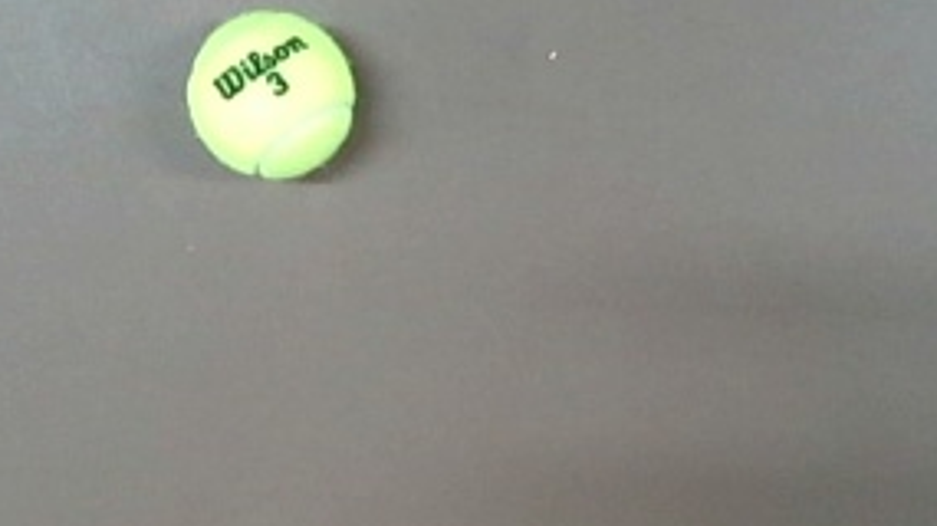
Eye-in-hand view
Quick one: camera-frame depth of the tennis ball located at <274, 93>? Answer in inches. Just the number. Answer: 19.9
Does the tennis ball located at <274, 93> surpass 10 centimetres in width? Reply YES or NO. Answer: NO
